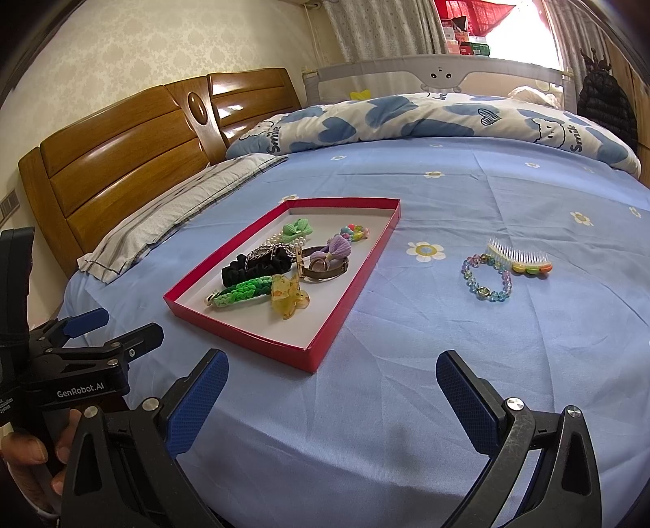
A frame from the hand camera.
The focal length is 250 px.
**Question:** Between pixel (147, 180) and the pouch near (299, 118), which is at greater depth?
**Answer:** I can't tell, because I don't see any pouch.

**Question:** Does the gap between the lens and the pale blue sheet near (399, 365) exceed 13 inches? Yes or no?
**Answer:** No.

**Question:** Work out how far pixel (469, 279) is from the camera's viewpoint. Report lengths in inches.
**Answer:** Around 8.8 inches.

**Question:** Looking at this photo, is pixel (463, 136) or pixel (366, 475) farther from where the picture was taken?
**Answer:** Pixel (463, 136).

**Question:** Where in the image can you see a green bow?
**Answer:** (298, 229)

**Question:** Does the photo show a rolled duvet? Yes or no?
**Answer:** Yes.

